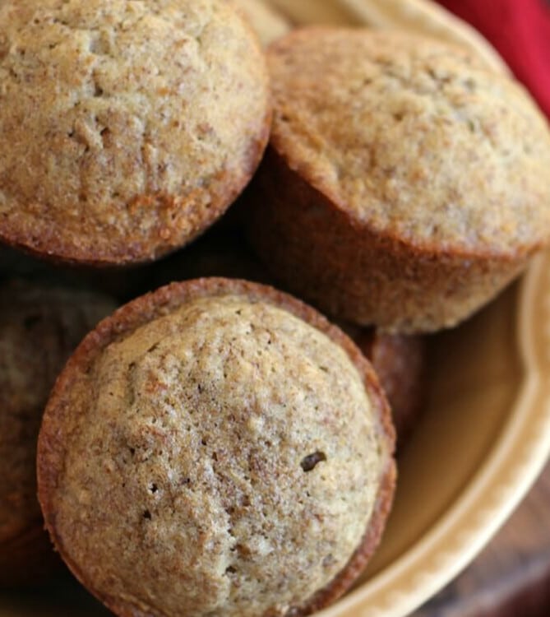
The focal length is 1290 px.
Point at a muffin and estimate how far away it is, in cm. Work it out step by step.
Pixel: (398, 374)
Opposite edges: (385, 333), (406, 442)
Size in the image = √((406 − 385)² + (442 − 333)²) = 111 px
Real size ≈ 2.4 cm
Distance = focal length × real size / size in the image = 1290 × 2.4 / 111 = 27.9 cm
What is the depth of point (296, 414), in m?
0.22
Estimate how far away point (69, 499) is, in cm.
22.2
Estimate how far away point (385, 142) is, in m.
0.25
